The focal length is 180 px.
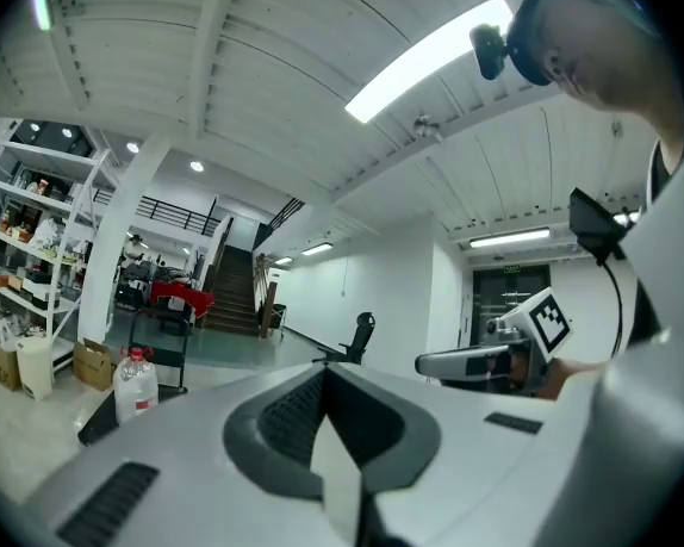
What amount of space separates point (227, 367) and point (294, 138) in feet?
8.85

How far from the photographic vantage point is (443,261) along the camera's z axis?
2783mm

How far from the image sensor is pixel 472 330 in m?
3.84

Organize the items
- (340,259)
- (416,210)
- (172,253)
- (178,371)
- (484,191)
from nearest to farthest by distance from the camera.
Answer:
(178,371) → (484,191) → (416,210) → (340,259) → (172,253)

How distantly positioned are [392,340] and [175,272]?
11.873 feet

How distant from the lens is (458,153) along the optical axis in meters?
1.52

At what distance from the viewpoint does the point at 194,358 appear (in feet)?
5.16

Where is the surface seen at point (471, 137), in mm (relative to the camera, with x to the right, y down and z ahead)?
(1275, -1304, 1299)

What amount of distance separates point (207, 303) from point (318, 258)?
3158 mm

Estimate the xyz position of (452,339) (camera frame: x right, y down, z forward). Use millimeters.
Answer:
(1975, 1155, 2851)

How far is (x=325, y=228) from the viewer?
12.009 feet

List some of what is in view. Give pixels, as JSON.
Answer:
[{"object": "jug", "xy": [136, 386]}, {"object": "cart", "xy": [103, 409]}]

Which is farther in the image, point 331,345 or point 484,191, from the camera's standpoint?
point 331,345

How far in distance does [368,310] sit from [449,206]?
84.49 inches

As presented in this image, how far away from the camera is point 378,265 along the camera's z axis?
3.28 metres

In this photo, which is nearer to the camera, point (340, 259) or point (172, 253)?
point (340, 259)

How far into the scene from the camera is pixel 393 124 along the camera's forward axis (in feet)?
4.56

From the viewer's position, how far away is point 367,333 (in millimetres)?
1998
